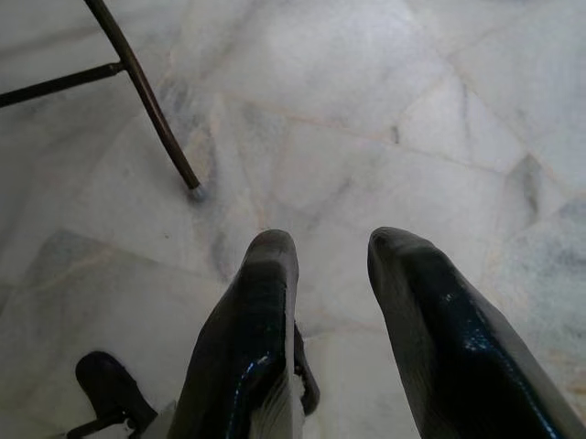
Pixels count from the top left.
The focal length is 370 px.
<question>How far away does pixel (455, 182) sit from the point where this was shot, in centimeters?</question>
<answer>Its depth is about 65.7 cm.</answer>
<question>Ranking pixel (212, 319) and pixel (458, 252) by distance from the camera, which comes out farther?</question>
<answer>pixel (458, 252)</answer>
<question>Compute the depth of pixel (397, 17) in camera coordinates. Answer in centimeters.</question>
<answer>Around 69.5 cm.</answer>
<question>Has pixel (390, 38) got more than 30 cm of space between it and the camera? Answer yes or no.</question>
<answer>yes</answer>
